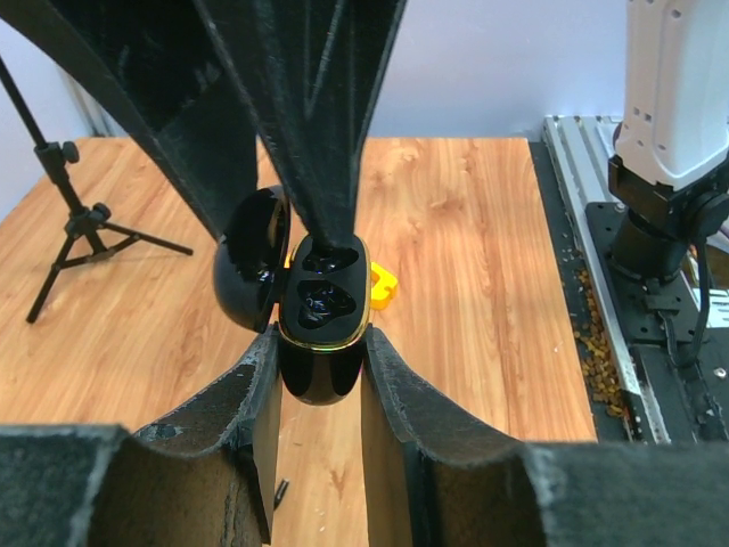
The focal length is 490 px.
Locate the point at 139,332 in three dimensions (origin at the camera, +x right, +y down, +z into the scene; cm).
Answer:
(-23.3, 6.1, 49.3)

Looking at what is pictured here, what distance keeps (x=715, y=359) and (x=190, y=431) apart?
1.660ft

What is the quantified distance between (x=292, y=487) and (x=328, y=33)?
351 millimetres

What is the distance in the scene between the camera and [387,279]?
0.51 meters

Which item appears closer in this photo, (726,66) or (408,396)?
(408,396)

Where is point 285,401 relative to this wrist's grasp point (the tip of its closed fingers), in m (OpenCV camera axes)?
(-0.059, 0.096, 0.287)

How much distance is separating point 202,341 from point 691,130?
449 millimetres

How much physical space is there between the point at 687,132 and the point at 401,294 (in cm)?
27.5

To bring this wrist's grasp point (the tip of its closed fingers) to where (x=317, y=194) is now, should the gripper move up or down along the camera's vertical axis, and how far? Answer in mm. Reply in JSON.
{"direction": "up", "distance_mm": 39}

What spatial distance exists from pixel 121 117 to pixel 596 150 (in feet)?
2.27

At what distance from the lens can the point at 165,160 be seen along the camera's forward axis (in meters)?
0.13

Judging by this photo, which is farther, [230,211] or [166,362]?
[166,362]

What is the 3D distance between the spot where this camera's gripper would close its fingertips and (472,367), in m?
0.33

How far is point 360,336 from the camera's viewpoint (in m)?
0.12

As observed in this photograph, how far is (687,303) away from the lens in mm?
490

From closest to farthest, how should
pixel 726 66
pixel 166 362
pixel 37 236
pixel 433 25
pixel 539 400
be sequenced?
pixel 726 66
pixel 539 400
pixel 166 362
pixel 37 236
pixel 433 25

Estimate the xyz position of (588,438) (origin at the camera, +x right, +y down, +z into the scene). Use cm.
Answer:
(17.9, 13.3, 40.7)

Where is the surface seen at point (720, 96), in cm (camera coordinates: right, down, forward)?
(24.8, -12.4, 36.0)

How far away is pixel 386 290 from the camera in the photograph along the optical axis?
50.8cm

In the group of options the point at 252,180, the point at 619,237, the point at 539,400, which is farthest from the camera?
the point at 619,237

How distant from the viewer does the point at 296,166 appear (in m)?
0.12

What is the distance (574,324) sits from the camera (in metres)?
0.51

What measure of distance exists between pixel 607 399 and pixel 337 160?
413 millimetres

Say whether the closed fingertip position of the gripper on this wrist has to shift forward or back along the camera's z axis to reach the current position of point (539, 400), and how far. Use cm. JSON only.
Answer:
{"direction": "forward", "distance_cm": 28.2}

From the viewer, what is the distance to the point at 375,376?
0.343 ft

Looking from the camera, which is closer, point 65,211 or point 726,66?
point 726,66

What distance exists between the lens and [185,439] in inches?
2.65
